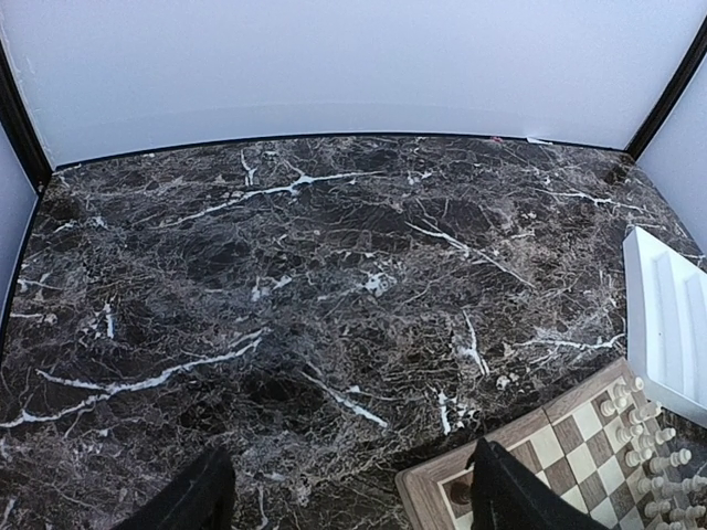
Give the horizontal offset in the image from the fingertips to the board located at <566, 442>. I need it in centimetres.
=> Seen from the wrist camera, the board located at <566, 442> is offset from the fingertips by 19.5 centimeters right.
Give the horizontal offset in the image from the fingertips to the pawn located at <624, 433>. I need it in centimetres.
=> Seen from the wrist camera, the pawn located at <624, 433> is offset from the fingertips by 27.2 centimeters right.
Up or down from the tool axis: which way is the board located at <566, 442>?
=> For pointing at the board located at <566, 442>, the required vertical shift in the tool frame is down.
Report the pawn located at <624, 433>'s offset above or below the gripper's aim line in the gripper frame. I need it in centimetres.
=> The TCP, moving up or down in the gripper's own frame to center on the pawn located at <624, 433>, needs to go 17.5 centimeters down.
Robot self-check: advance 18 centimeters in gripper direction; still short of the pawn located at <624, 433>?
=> No
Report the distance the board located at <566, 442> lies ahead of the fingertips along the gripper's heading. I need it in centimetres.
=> Moving straight along its axis, the tool tip reaches the level of the board located at <566, 442> after 12.5 centimeters.
